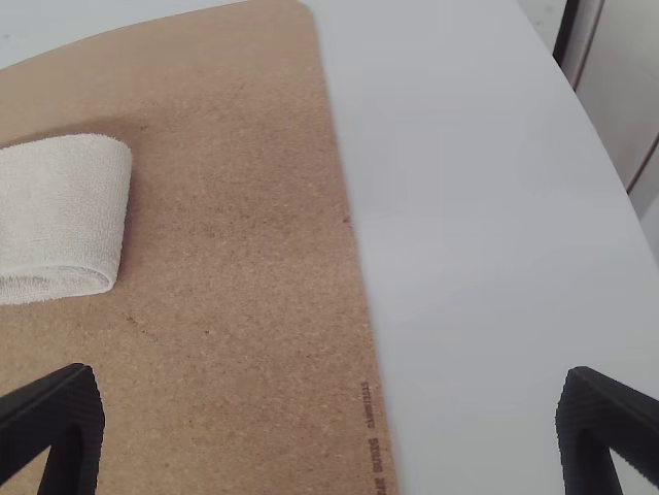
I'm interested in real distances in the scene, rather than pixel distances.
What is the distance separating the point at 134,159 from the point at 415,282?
0.197 meters

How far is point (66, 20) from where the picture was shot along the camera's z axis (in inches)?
17.62

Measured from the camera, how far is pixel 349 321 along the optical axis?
28.2 centimetres

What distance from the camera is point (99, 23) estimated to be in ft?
1.426

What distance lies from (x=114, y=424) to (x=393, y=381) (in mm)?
143

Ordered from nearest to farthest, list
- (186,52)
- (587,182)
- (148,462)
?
(148,462)
(587,182)
(186,52)

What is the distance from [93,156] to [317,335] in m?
0.178

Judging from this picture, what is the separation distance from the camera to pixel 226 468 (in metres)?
0.246

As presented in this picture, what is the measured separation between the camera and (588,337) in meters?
0.270

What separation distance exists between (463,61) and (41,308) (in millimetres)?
325

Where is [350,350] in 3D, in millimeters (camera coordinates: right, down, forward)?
(7, 44, 274)

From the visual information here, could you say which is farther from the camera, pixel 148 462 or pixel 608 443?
pixel 148 462

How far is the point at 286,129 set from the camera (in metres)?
0.351

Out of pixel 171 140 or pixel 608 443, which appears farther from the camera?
pixel 171 140

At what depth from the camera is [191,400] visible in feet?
0.861

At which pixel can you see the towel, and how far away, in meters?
(65, 211), 0.291 meters

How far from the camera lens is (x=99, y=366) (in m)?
0.270

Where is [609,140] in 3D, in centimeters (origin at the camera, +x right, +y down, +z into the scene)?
(48.6, -21.3, 88.5)
